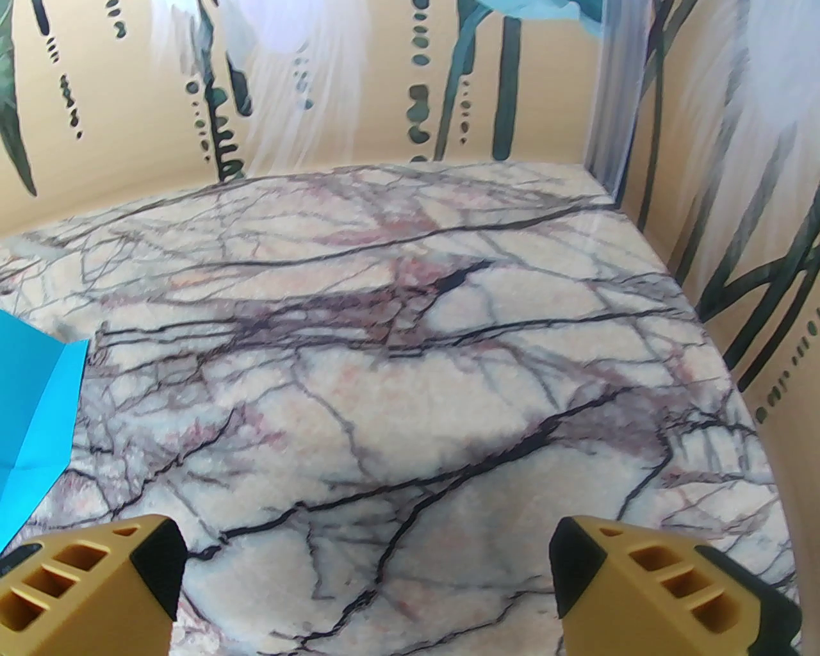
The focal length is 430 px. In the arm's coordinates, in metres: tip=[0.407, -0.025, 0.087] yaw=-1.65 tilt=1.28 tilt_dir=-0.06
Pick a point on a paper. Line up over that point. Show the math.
Paper: pixel (41, 369)
Where the gripper would land: (392, 600)
Offset right in the image ≈ -0.233 m
Offset up in the image ≈ 0.114 m
Image right, in the arm's axes = (cos(yaw), sin(yaw)) = (cos(-1.65), sin(-1.65)) = (-0.079, -0.997)
Image up, in the arm's axes = (-sin(yaw), cos(yaw)) = (0.997, -0.079)
Move = offset right · image right + offset up · image up = -0.233 · (-0.079, -0.997) + 0.114 · (0.997, -0.079) = (0.132, 0.223) m
Target = tip + move = (0.407, -0.025) + (0.132, 0.223) = (0.539, 0.198) m
Distance to move = √(0.132² + 0.223²) = 0.259 m
Lined up before the move (within 0.02 m)? 0.259 ≥ 0.02, so no
